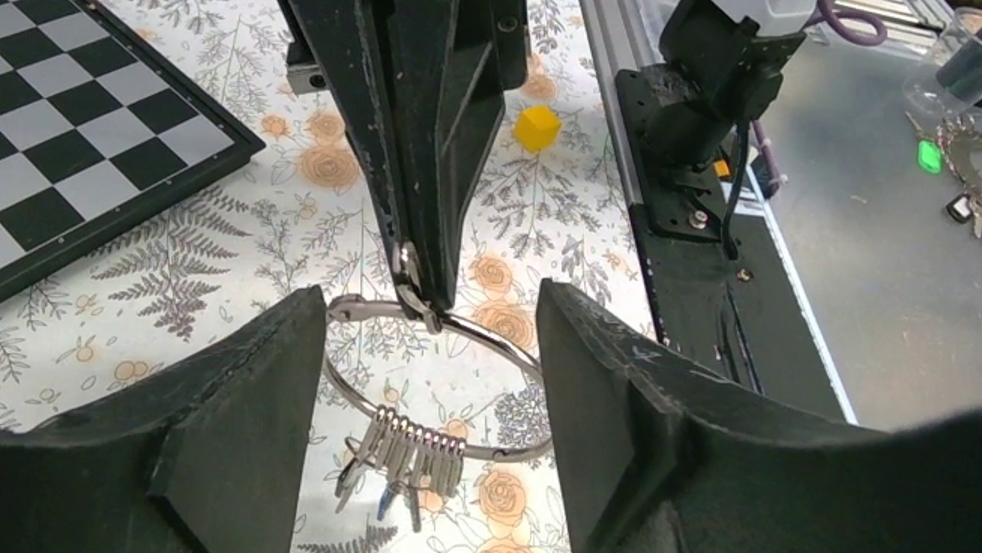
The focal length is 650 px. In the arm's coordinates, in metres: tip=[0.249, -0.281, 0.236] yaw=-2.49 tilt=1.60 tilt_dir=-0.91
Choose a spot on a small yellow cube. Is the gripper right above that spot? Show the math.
Small yellow cube: pixel (539, 125)
Where the gripper would land: (420, 324)
Error right in the image ≈ 0.120 m
Error up in the image ≈ 0.314 m
Image right, in the arm's axes = (cos(yaw), sin(yaw)) = (cos(-2.49), sin(-2.49)) = (-0.795, -0.606)
Image up, in the arm's axes = (-sin(yaw), cos(yaw)) = (0.606, -0.795)
Move = error right × image right + error up × image up = 0.120 × (-0.795, -0.606) + 0.314 × (0.606, -0.795) = (0.095, -0.322) m
Target = tip + move = (0.249, -0.281) + (0.095, -0.322) = (0.344, -0.603) m
Length of the move = √(0.095² + (-0.322)²) = 0.336 m
Lined up (within 0.02 m)? 0.336 ≥ 0.02, so no
